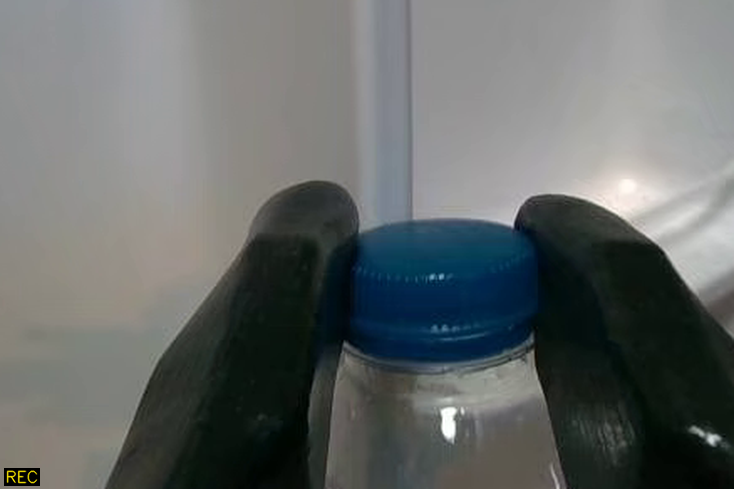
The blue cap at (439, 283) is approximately 0.9in in width.
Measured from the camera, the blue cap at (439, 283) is 3.3in away.
